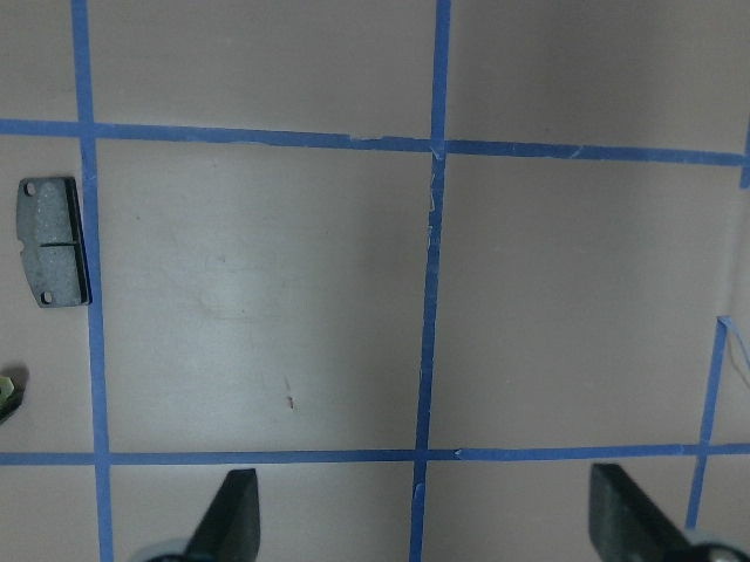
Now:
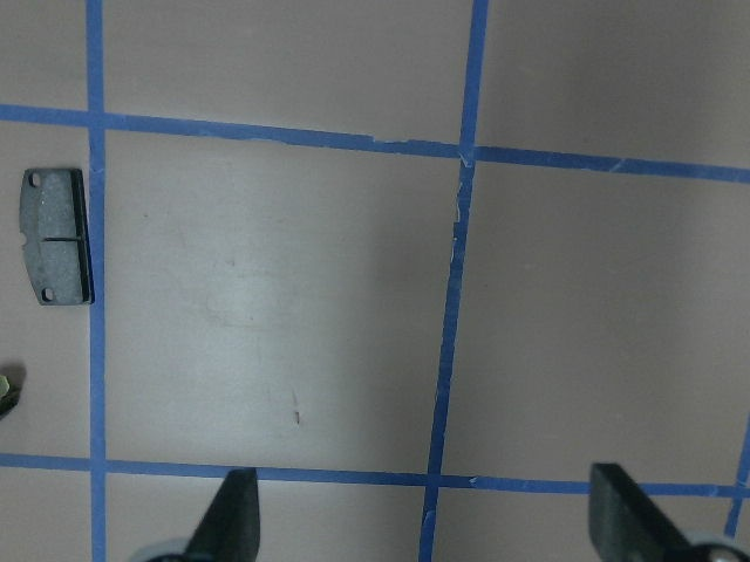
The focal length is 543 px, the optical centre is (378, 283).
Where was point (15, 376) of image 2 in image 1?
[19, 377]
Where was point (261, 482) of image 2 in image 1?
[260, 468]
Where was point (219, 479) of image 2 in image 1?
[219, 469]
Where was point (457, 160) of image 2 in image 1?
[429, 154]
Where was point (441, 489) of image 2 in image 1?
[429, 463]
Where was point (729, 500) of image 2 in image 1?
[694, 458]
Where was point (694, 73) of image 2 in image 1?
[641, 64]
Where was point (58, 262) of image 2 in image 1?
[55, 266]
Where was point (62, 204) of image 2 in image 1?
[58, 210]
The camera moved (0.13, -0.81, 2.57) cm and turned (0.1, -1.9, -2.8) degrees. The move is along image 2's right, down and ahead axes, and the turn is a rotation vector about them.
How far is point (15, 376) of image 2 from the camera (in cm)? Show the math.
Same point in image 1: (19, 377)
Lens distortion: small
Corrected for the turn = (19, 377) rotated by (-0.1, 1.9, 2.8) degrees = (40, 359)
Disparity in x = 40 - 15 = 25 px
Pixels from centre = 40 - 378 = -338 px
Depth = (focal length * move right - pixels from centre * move ahead) / disparity = (543 * 0.13 - (-338) * 2.57) / 25 = (70.59 - (-868.66)) / 25 = 939.25 / 25 = 37.6 cm
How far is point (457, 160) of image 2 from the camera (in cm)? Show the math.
Same point in image 1: (429, 154)
Lens distortion: small
Corrected for the turn = (429, 154) rotated by (-0.1, 1.9, 2.8) degrees = (453, 158)
Disparity in x = 453 - 457 = -4 px, too small to triangulate
Estimated depth ≈ 36.5 cm
